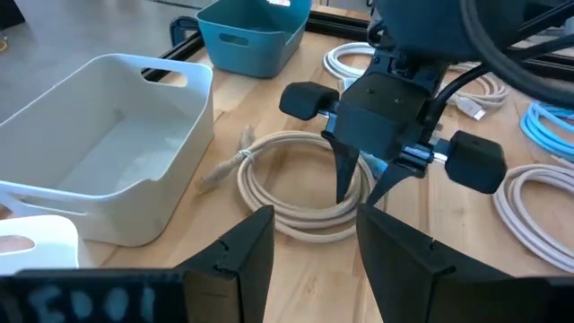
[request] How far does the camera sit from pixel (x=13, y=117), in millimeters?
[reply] Approximately 245 mm
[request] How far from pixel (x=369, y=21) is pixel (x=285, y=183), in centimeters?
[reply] Approximately 48.3 cm
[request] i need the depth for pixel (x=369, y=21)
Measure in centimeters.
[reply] Approximately 62.5 cm
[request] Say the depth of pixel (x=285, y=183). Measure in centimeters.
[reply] Approximately 32.0 cm
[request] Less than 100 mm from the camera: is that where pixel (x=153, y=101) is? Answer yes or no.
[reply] No
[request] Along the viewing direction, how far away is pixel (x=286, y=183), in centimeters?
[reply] Approximately 32.0 cm
